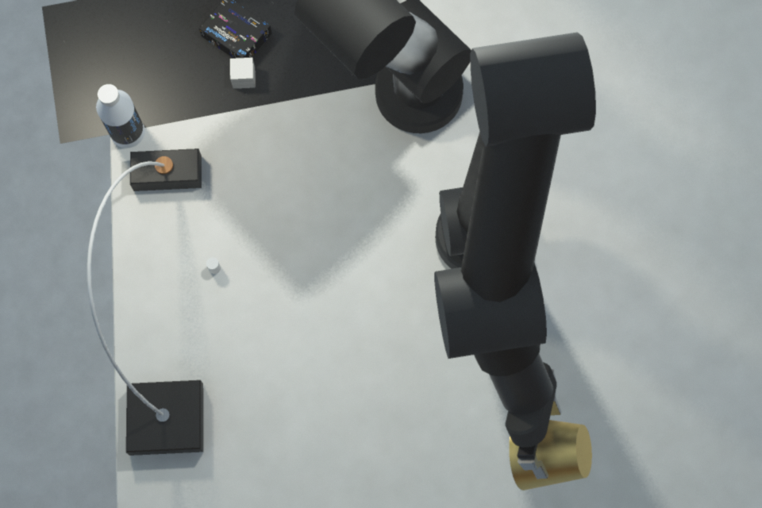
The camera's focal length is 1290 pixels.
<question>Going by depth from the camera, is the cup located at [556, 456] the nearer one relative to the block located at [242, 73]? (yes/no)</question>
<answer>yes</answer>
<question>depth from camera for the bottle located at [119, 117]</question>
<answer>1.94 metres</answer>
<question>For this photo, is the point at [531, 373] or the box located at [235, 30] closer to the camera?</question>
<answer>the point at [531, 373]</answer>
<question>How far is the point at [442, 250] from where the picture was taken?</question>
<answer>1.95 metres</answer>
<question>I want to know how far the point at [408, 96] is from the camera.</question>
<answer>1.98 metres</answer>
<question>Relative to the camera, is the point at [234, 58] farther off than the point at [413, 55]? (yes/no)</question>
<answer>yes</answer>
